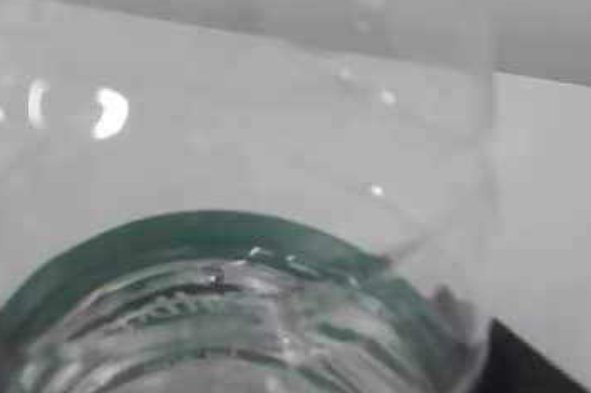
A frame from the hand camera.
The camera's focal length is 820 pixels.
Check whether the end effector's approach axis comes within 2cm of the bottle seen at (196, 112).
no
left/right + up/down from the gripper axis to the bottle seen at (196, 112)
left by 0.5cm and down by 3.4cm
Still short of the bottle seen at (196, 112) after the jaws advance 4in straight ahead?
yes
